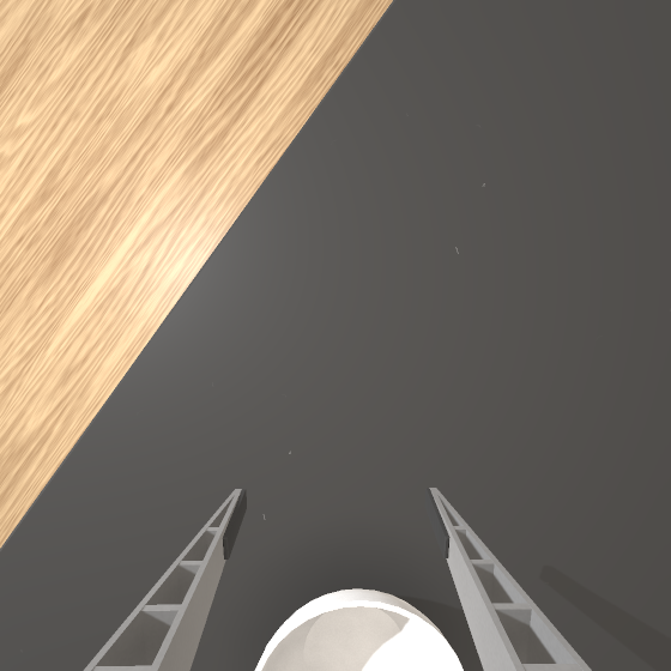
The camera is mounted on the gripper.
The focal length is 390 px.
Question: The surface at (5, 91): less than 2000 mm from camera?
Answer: yes

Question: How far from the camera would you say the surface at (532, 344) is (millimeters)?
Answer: 238

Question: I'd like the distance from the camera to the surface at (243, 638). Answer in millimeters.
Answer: 240

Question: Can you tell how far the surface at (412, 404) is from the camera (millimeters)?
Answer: 238

